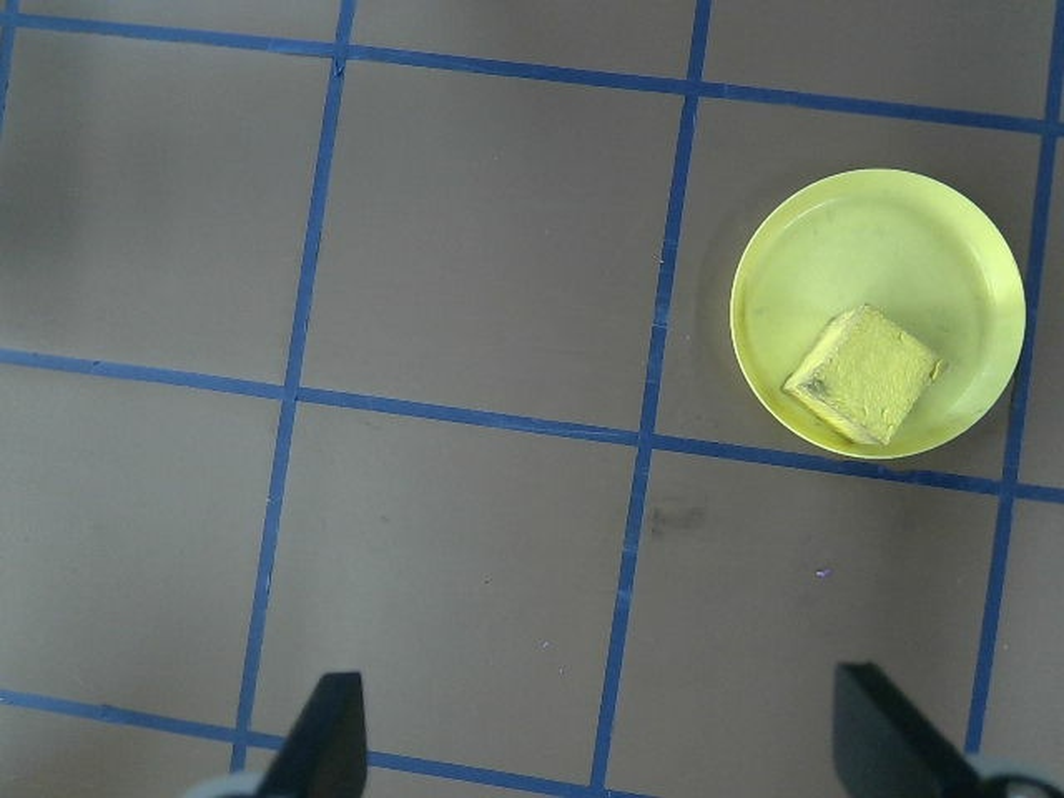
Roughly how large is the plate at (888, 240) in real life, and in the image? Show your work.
True size ~ 18.3 cm
Edge pixels: (730, 314), (1024, 314)
Size in pixels = 1024 - 730 = 294 px
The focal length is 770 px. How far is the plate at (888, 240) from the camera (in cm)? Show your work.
Distance from the camera = focal length * true size / size in pixels = 770 * 18.3 / 294 = 47.9 cm
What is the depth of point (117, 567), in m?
0.529
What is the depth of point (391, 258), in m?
0.520
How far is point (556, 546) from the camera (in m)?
0.513
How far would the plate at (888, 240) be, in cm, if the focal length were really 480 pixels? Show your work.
Distance from the camera = focal length * true size / size in pixels = 480 * 18.3 / 294 = 29.9 cm
